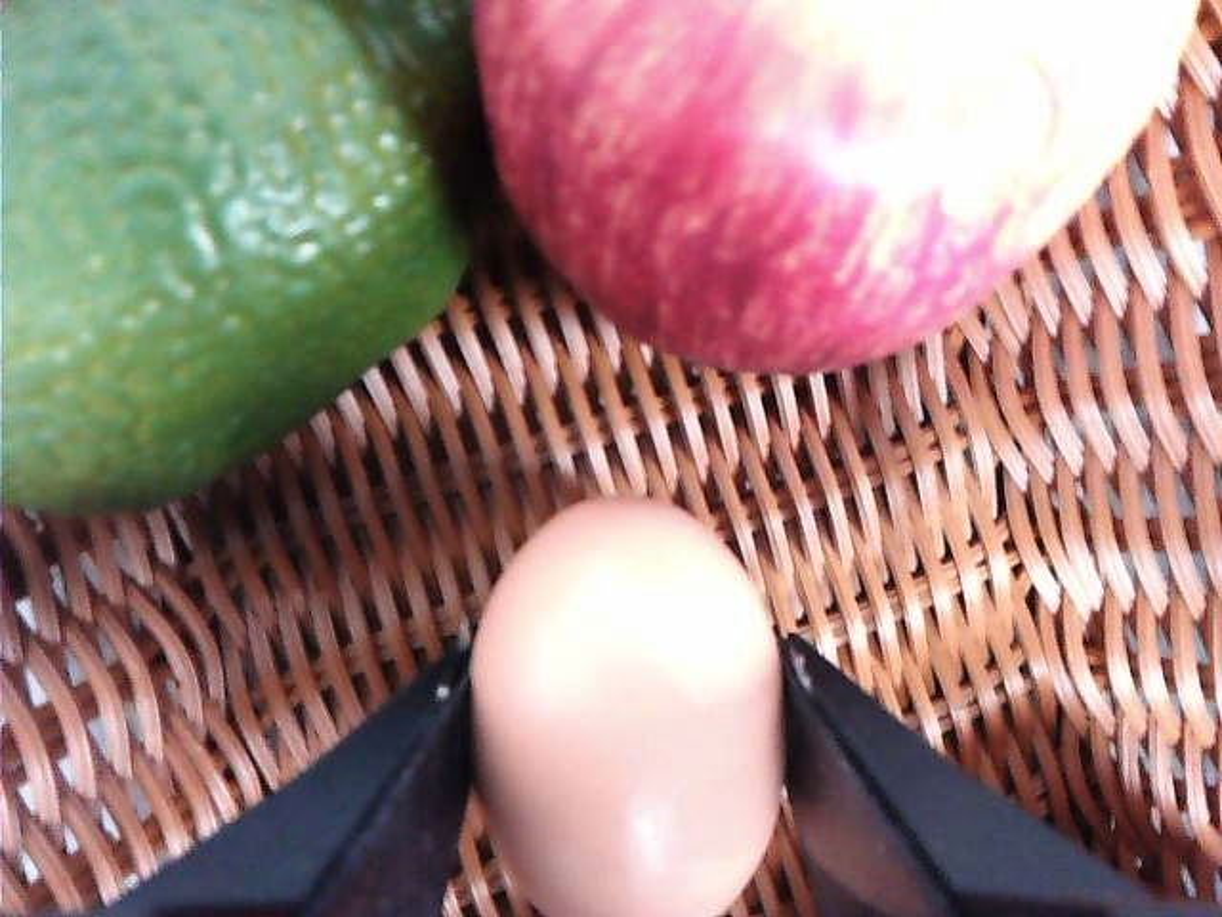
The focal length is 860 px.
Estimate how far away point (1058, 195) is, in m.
0.081
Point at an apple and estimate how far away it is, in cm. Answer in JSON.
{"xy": [783, 186], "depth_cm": 7.2}
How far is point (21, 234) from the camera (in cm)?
8.0
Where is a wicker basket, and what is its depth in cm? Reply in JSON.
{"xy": [978, 511], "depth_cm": 14.4}
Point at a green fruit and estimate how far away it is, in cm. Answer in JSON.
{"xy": [239, 176], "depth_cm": 8.5}
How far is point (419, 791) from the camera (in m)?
0.092
